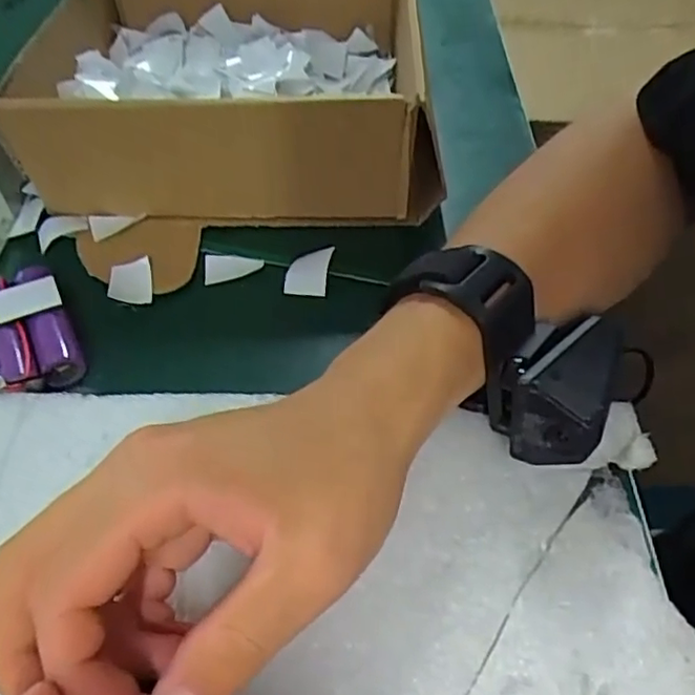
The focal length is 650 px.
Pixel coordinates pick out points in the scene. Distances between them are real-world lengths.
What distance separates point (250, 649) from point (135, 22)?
45.4 centimetres

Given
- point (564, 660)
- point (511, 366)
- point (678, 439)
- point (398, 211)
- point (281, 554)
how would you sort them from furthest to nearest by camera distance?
1. point (678, 439)
2. point (398, 211)
3. point (511, 366)
4. point (564, 660)
5. point (281, 554)

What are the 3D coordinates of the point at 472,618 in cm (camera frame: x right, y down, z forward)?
(4.2, 9.0, 21.5)

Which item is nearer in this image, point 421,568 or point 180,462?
point 180,462

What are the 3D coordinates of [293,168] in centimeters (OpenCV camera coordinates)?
(-2.8, -9.1, 33.0)

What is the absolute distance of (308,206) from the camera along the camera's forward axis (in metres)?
0.349

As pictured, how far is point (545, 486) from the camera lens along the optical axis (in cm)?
24.8

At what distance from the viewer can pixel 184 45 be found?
43.6 cm

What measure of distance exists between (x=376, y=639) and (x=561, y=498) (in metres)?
0.088

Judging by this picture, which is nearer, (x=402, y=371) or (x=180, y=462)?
(x=180, y=462)

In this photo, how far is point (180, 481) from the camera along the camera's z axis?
0.166 meters

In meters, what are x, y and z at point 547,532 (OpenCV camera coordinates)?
(0.073, 0.067, 0.236)

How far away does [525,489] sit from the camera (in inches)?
9.74

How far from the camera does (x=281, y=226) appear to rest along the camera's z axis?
0.358 meters

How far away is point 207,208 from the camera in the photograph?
350mm

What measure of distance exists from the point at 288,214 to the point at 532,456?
19.2cm

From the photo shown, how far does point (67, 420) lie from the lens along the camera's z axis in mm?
263

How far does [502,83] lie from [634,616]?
36.6 centimetres

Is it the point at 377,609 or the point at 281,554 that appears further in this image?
the point at 377,609

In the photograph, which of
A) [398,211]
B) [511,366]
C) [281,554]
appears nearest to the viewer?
[281,554]

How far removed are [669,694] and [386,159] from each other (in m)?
0.251

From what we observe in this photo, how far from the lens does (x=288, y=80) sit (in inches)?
15.75

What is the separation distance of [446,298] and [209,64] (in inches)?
11.10
